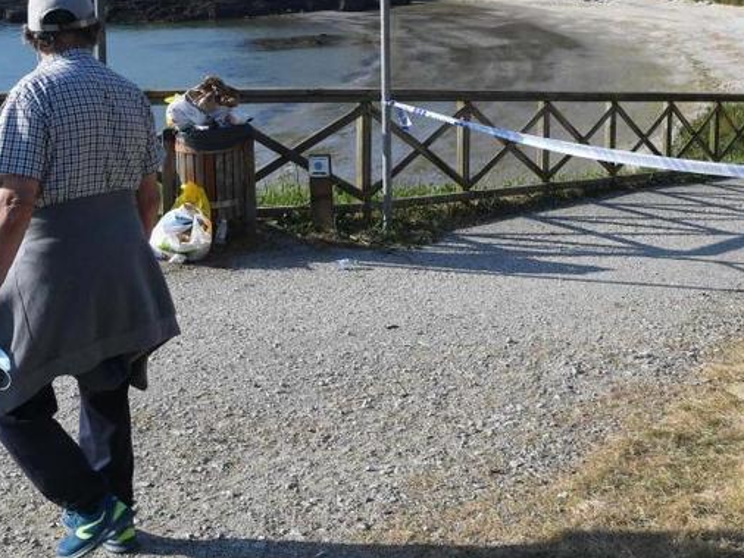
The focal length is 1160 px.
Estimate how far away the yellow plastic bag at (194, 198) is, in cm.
784.4
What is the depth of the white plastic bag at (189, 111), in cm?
792.2
